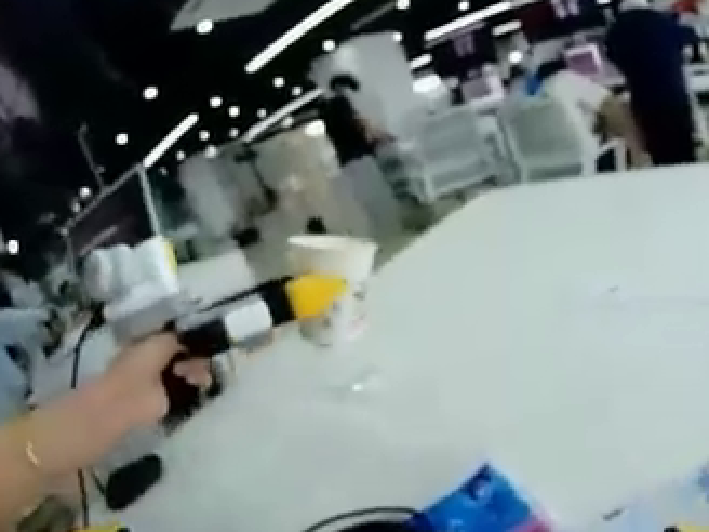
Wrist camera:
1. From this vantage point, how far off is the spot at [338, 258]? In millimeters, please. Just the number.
351
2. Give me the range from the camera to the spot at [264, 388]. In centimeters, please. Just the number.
62.7
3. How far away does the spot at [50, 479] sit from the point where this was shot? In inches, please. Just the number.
10.1
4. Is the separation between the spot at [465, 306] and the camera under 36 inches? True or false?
True.
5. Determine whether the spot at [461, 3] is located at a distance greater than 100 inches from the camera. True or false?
True.
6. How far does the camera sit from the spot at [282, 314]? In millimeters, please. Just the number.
326
